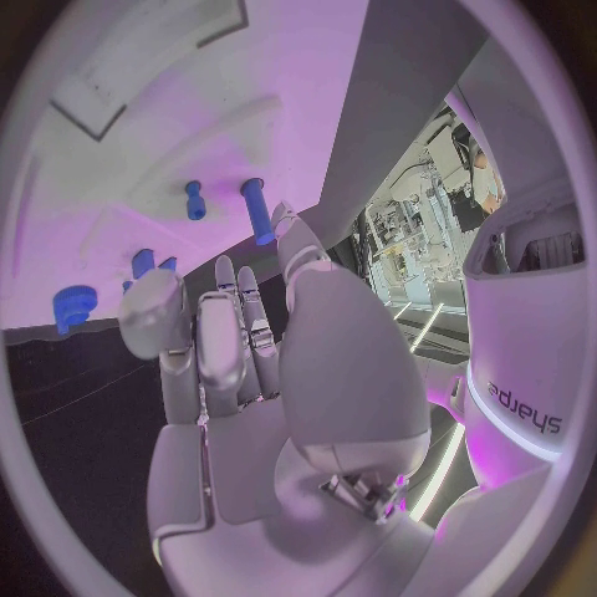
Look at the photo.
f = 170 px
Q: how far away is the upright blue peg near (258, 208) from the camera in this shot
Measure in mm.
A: 123 millimetres
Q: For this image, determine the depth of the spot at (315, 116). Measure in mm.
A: 93 millimetres
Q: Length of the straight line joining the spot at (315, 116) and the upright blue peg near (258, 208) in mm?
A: 71 millimetres
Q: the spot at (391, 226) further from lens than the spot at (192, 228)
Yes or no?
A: yes
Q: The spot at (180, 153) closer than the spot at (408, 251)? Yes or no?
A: yes
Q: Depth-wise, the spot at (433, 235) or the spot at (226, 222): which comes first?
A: the spot at (226, 222)
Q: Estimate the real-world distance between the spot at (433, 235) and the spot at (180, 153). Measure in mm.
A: 3175 millimetres
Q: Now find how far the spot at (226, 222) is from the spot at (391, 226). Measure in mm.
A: 3556 millimetres
